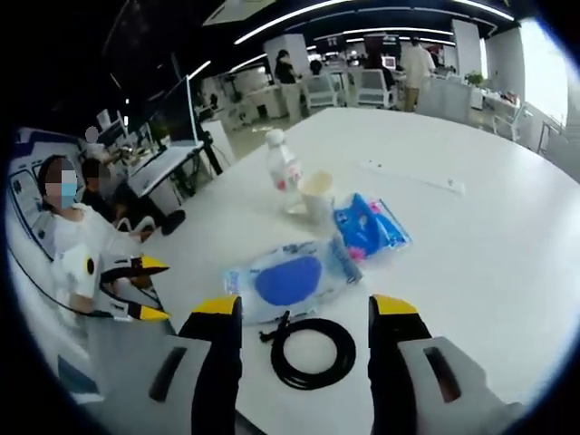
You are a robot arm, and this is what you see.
Query: So how much further back is point (264, 64) than point (180, 141), then? Use a full sentence.
Result: The front-to-back separation from point (180, 141) back to point (264, 64) is 322.2 centimeters.
Query: Can you tell me which is farther away, point (400, 177) or point (304, 248)? Use a full sentence.
Result: When point (400, 177) and point (304, 248) are compared by camera distance, the farther is point (400, 177).
Query: Point (255, 115) to point (400, 177), how far? Use a full sentence.
Result: Taking depth into account, point (255, 115) and point (400, 177) are 472.5 centimeters apart.
Query: From the camera, how far is point (424, 175)? Use a full sentence.
Result: The camera sees point (424, 175) at a depth of 41.1 centimeters.
